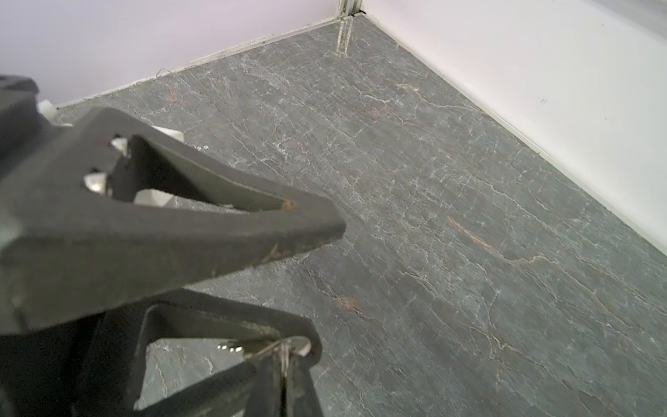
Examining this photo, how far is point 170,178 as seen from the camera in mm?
97

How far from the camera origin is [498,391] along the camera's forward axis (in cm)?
35.1

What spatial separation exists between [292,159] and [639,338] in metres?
0.402

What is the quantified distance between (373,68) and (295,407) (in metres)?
0.578

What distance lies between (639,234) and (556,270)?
136 millimetres

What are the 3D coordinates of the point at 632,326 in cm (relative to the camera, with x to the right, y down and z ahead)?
(29.9, 11.0, 41.4)

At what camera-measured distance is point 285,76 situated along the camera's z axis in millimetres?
535

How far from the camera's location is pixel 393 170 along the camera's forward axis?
469 millimetres

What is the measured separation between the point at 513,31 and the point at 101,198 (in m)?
0.600

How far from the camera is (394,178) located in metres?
0.462

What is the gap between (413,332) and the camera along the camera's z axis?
0.362 m

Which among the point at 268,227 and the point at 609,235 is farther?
the point at 609,235

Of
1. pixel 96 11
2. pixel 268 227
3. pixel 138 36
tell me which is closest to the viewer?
pixel 268 227

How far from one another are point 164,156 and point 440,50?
24.45 inches

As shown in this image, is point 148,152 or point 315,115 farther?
point 315,115

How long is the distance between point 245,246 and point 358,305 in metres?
0.304

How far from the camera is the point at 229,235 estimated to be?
72 millimetres

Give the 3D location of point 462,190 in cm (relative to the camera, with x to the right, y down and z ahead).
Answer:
(16.1, -2.4, 47.2)

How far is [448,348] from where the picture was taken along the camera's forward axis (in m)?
0.362

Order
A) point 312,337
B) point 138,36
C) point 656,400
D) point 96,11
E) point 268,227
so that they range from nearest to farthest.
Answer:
point 268,227 → point 312,337 → point 656,400 → point 96,11 → point 138,36

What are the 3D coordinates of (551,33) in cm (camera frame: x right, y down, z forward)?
(28.5, -22.0, 49.2)

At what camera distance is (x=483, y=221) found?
45.0 centimetres

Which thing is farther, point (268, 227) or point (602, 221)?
point (602, 221)
